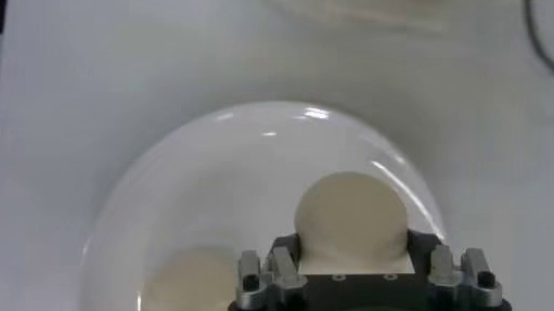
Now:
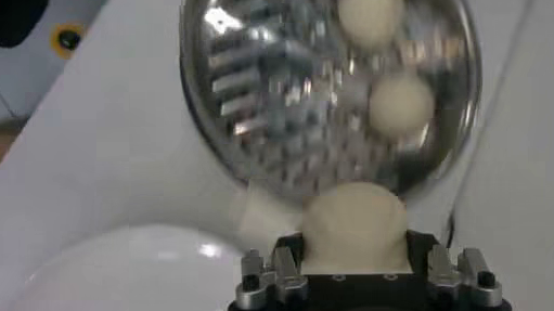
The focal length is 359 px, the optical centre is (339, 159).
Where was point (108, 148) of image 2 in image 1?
[127, 35]
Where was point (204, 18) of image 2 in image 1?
out of view
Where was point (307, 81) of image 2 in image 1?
out of view
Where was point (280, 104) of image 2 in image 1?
out of view
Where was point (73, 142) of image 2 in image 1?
[77, 39]
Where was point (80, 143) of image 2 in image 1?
[87, 37]
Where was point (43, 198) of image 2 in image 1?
[73, 125]
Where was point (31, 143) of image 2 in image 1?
[25, 54]
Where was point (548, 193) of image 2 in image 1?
out of view
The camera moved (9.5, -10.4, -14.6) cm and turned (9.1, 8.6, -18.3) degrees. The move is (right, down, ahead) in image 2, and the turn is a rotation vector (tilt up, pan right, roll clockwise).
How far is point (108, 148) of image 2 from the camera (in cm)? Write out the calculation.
Match in image 1: (127, 35)
Lens distortion: small
Without the rotation = (127, 35) rotated by (-9.1, -8.6, 18.3) degrees = (108, 17)
Parallax in y = 17 - 148 = -131 px
Pixels from centre = 17 - 159 = -142 px
Depth = (focal length * move down - pixels from centre * move ahead) / parallax = (359 * (-10.4) - (-142) * (-14.6)) / (-131) = (-3733.6 - 2073.2) / (-131) = -5806.8 / (-131) = 44.3 cm
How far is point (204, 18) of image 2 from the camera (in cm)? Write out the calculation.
Match in image 1: out of view, so can't triangulate
Depth by eye ~ 34.1 cm
